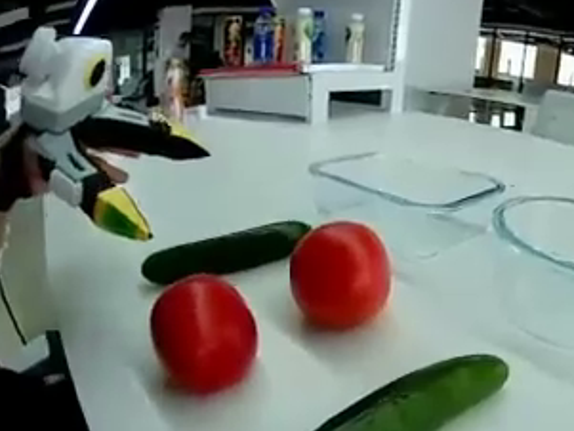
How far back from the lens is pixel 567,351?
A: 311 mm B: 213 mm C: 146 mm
B
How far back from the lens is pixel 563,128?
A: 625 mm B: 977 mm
B
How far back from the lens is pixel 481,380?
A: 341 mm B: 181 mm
B
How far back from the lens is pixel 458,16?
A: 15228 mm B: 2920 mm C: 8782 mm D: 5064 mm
B
